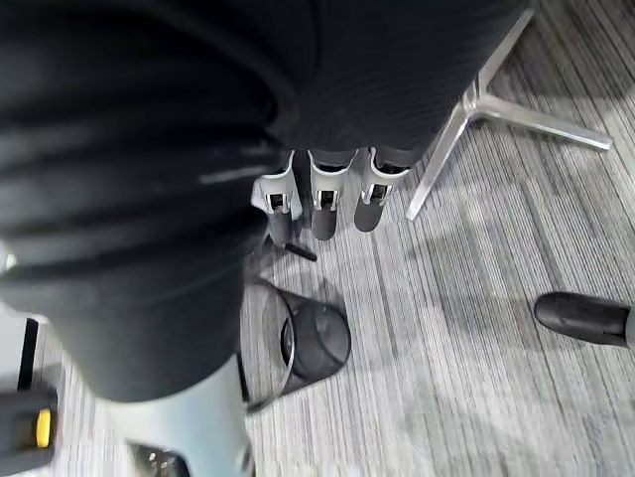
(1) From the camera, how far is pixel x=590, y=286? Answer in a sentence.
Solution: I'd say 468 millimetres.
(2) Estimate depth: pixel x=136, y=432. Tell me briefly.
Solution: Roughly 67 millimetres from the viewpoint.
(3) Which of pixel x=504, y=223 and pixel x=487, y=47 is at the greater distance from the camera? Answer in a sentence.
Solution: The farther one is pixel x=504, y=223.
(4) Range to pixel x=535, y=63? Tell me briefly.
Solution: Roughly 551 millimetres.
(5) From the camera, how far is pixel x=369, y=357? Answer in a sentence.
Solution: It's 623 millimetres away.
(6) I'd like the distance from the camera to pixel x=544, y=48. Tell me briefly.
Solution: 548 millimetres.
